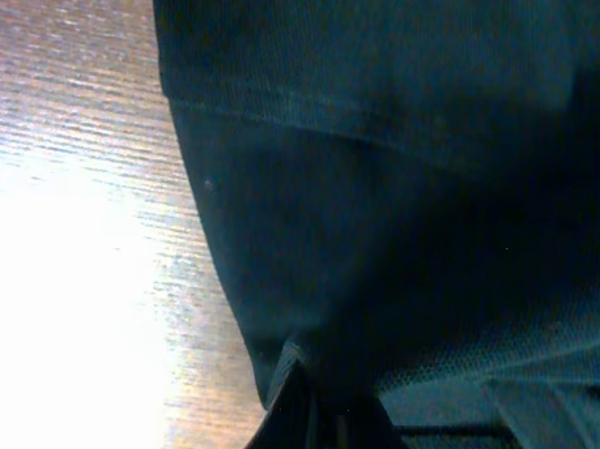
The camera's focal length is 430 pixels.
how far away is the surface at (441, 419) from the camera in this shot
13.3 cm
So how far away from us is the surface at (537, 128) in this picture?
10.4 cm
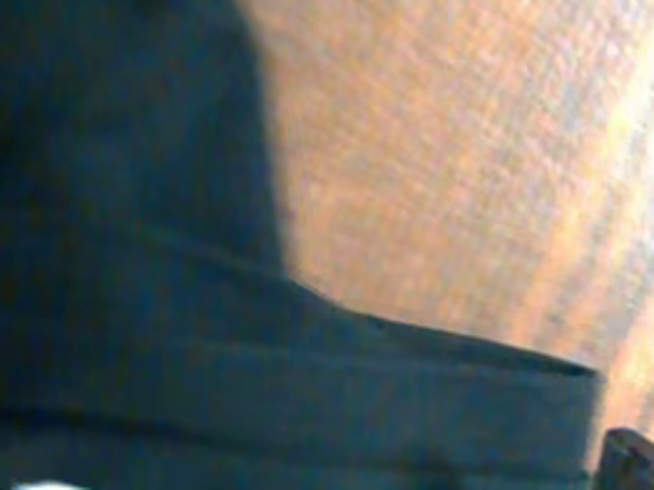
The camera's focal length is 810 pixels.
how far away is the surface at (530, 302) from the camera in this shot
14.6 cm
So how far away from us is the surface at (269, 118) in this picture?
15.7 cm
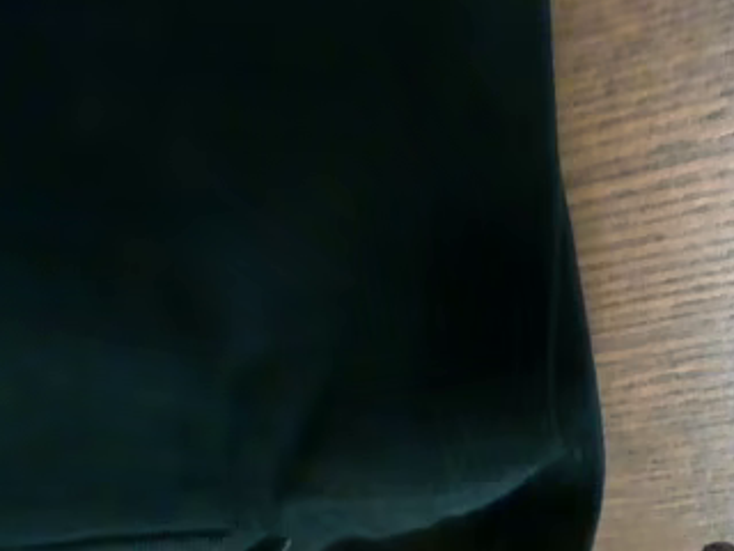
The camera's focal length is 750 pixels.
how far away is the surface at (72, 70) from the camera in this shot
10.6 cm
So how far away from us is the surface at (657, 384) in this picture?
11.0 cm
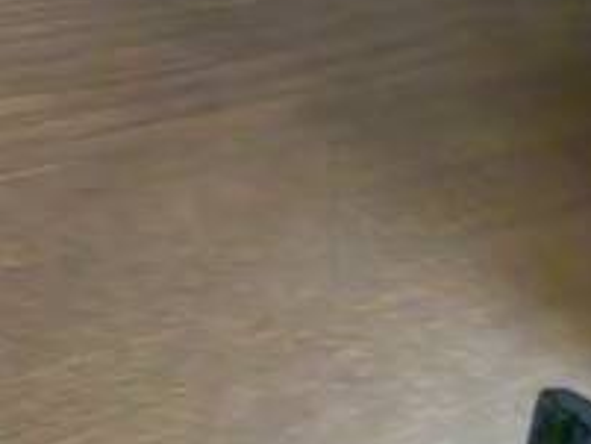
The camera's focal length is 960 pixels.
how far away is the surface at (333, 213) from the camera in this shot
29.7 cm
So how far away from us is the surface at (413, 416) in this picture?
29.0 cm
